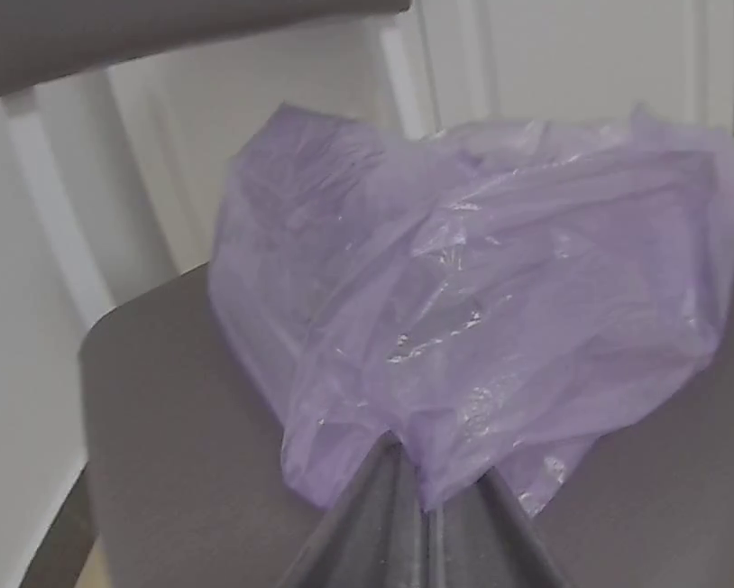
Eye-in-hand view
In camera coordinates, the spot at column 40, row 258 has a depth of 653 mm.
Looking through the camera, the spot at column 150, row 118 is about 539 mm away.
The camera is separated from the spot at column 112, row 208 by 618 mm.
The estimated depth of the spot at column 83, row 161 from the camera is 578 mm.
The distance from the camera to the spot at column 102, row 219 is 628 mm.
